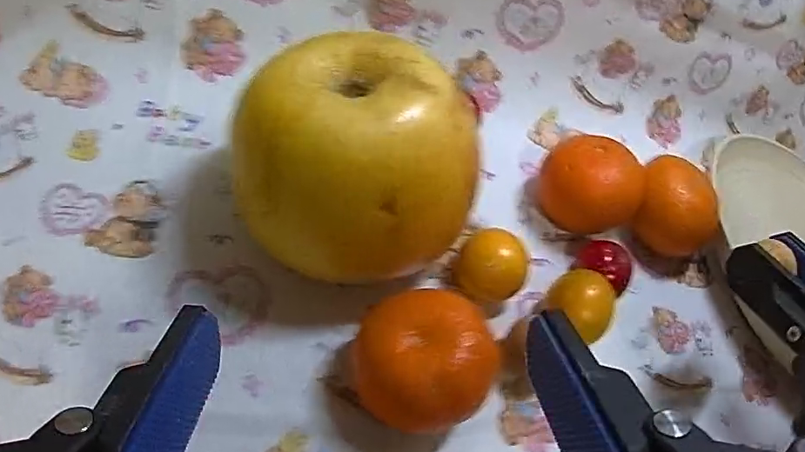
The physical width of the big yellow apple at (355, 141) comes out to 7.7 cm.
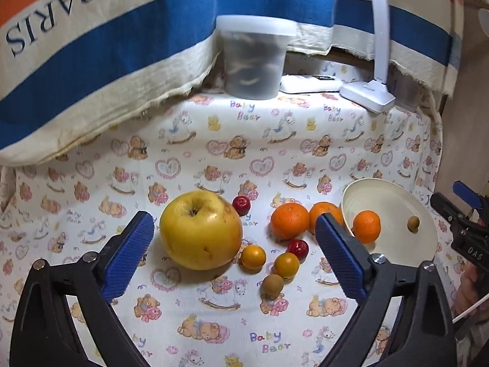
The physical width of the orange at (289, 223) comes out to 4.9 cm.
